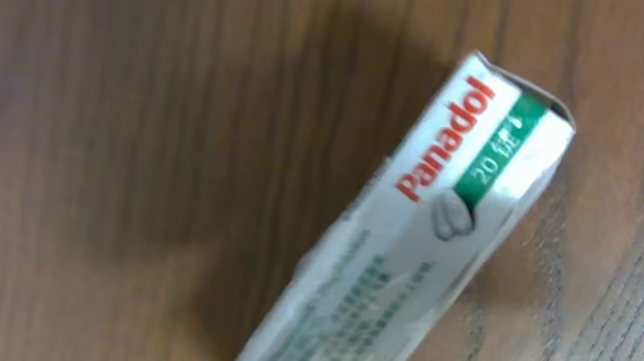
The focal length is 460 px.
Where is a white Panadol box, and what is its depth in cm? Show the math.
Position in the image: (394, 260)
Endpoints: (308, 254), (419, 342)
Size in the image = √((419 − 308)² + (342 − 254)²) = 142 px
Real size ≈ 2.7 cm
Depth = focal length × real size / size in the image = 460 × 2.7 / 142 = 8.7 cm
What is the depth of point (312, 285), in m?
0.09
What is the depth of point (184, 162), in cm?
14.2
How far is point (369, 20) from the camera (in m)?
0.12
